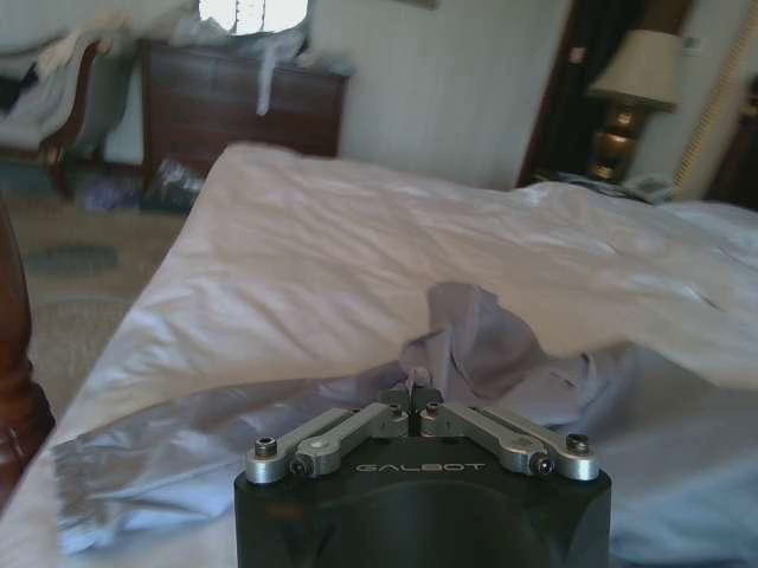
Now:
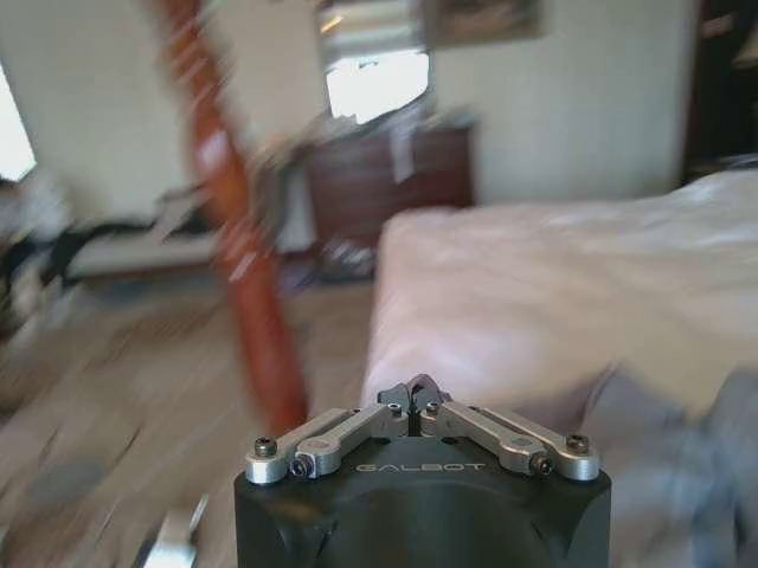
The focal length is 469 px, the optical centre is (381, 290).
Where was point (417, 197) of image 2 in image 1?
[276, 135]
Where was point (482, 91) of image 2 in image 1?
[366, 43]
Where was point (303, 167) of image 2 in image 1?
[143, 64]
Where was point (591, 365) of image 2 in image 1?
[390, 342]
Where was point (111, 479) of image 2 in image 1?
out of view
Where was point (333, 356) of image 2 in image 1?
[139, 290]
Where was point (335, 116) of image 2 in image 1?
[203, 16]
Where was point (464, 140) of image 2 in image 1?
[338, 88]
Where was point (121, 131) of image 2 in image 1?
out of view
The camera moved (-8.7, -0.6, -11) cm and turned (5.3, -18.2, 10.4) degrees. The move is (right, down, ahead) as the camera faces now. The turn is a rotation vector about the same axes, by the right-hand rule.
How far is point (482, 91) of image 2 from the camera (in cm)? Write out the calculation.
Match in image 1: (366, 43)
Lens distortion: small
Without the rotation = (366, 43) rotated by (-5.3, 18.2, -10.4) degrees = (474, 84)
Disparity in x = 474 - 482 = -8 px, too small to triangulate
Depth ≈ 337.5 cm
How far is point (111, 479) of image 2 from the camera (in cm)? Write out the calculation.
Match in image 1: out of view, so can't triangulate
Depth ≈ 149.2 cm
